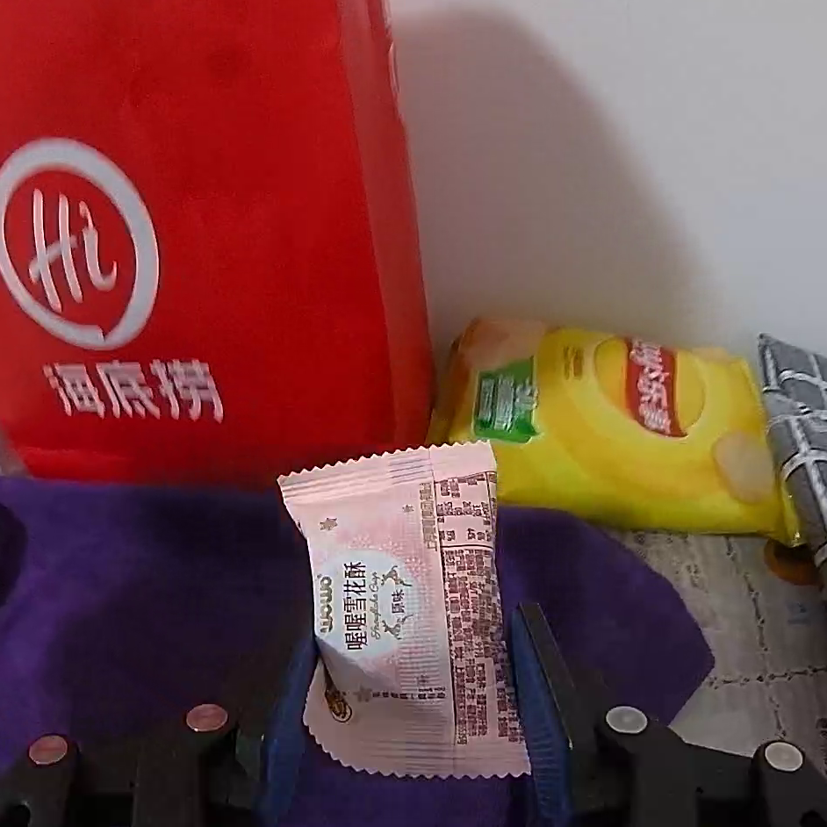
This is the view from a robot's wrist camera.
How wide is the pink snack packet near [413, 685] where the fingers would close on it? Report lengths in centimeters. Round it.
4
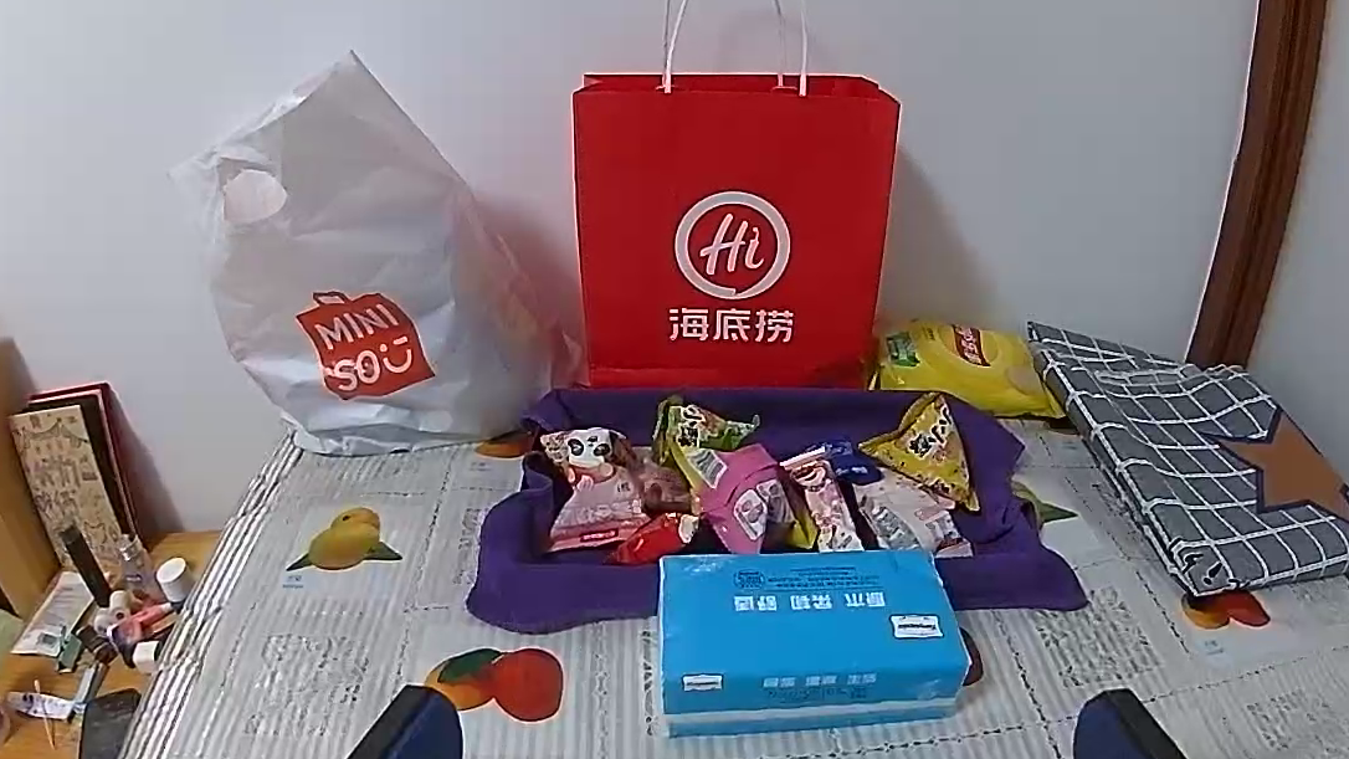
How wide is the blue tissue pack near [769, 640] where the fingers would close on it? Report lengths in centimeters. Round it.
9
